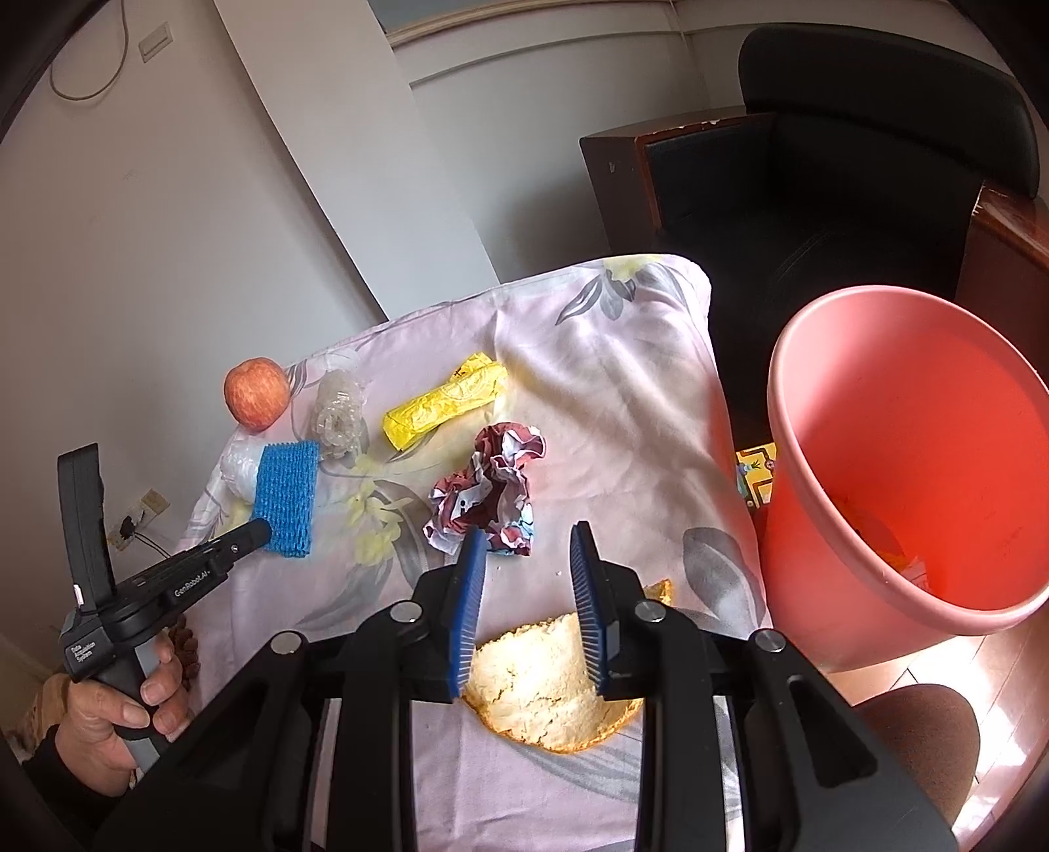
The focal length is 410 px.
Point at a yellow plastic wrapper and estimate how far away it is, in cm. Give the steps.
Position in the image: (478, 380)
Endpoints: (389, 440), (501, 365)
Apparent size = sqrt((501 - 389)^2 + (440 - 365)^2) = 135 px
Actual size: about 9.2 cm
Distance = focal length * actual size / apparent size = 410 * 9.2 / 135 = 27.9 cm
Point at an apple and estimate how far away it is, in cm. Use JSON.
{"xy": [256, 388], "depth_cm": 36.7}
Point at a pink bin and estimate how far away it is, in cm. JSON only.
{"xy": [869, 392], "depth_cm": 22.6}
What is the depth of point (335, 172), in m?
0.63
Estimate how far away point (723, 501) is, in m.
0.17
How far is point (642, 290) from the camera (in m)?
0.30
